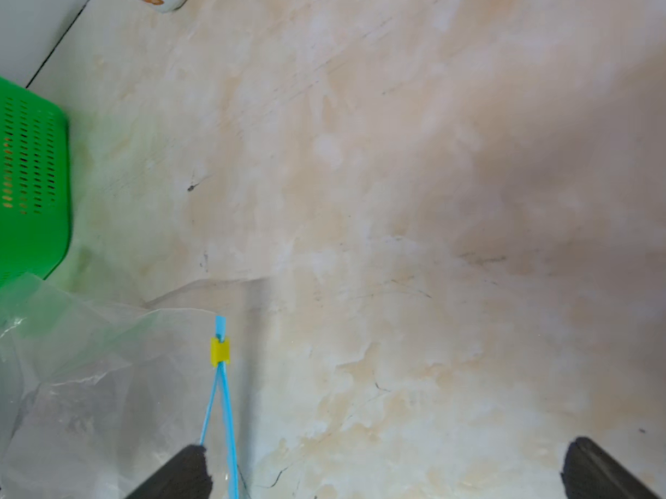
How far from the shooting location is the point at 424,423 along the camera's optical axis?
0.152 metres

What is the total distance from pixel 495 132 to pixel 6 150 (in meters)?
0.491

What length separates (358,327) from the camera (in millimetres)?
181

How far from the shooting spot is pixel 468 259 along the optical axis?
0.477 feet

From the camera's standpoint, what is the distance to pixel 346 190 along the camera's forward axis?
0.635ft

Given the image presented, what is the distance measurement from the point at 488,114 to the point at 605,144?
0.151 feet

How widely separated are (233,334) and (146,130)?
21.4 cm

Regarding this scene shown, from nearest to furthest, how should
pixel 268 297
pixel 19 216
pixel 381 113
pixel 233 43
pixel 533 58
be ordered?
1. pixel 533 58
2. pixel 381 113
3. pixel 268 297
4. pixel 233 43
5. pixel 19 216

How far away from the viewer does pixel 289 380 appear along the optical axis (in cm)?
20.9

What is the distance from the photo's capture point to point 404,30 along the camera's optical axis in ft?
0.584

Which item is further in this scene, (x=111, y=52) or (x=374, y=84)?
(x=111, y=52)

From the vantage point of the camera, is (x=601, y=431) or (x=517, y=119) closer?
(x=601, y=431)

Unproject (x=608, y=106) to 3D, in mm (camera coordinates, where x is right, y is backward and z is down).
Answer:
(97, -116, -47)

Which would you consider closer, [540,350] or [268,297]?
[540,350]

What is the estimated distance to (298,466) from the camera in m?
0.199

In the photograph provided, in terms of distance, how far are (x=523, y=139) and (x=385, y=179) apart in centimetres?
6.5

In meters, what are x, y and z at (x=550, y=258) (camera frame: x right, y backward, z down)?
(0.080, -0.125, 0.003)

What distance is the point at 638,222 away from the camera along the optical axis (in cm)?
10.7

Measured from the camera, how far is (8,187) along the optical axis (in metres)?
0.421

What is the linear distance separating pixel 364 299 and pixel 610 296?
0.103 meters

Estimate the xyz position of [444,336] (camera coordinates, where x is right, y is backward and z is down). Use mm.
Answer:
(47, -150, 34)

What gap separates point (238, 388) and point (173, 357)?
0.078 metres

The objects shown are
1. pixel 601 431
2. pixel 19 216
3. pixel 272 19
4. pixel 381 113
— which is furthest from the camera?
pixel 19 216
